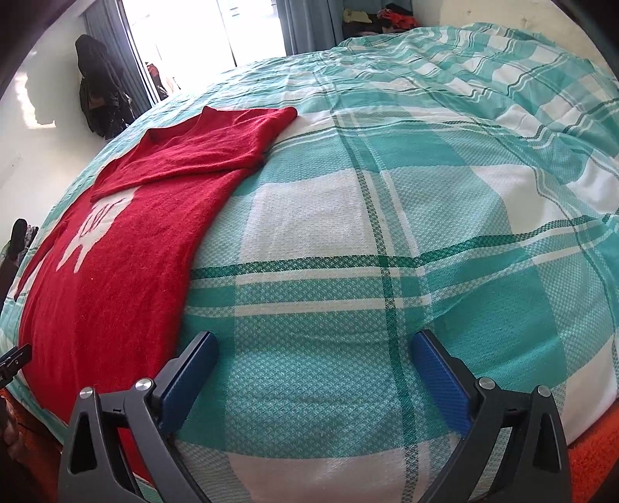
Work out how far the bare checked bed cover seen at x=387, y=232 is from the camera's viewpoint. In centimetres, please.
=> 11.9 cm.
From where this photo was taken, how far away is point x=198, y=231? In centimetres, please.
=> 13.5 cm.
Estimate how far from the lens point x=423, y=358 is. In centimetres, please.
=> 8.0 cm.
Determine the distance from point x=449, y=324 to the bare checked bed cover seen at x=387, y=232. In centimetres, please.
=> 5.6 cm.
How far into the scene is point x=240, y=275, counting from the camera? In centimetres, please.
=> 11.5 cm.
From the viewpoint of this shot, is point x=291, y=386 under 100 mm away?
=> Yes.
